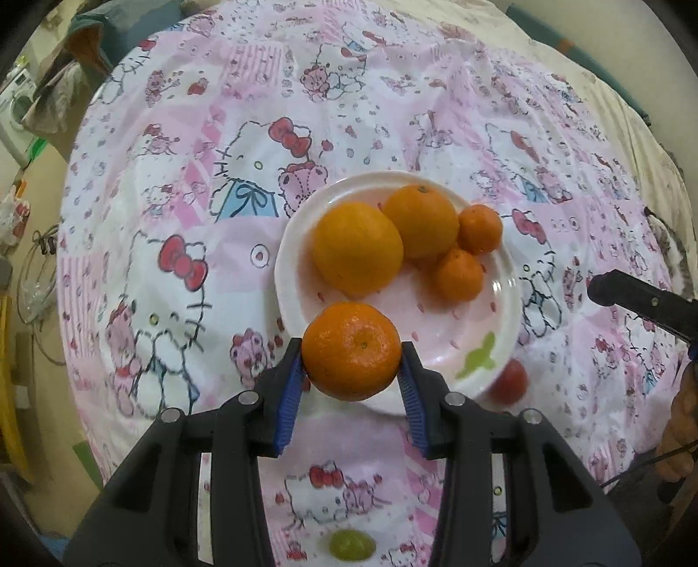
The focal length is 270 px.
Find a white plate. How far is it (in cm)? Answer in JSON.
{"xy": [506, 301], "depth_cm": 20.1}
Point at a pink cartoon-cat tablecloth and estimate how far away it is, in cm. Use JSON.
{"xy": [175, 218], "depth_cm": 17.5}
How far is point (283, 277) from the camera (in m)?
0.172
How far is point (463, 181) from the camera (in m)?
0.252
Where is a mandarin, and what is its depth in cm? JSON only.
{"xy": [351, 351], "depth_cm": 9.8}
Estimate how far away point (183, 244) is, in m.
0.170
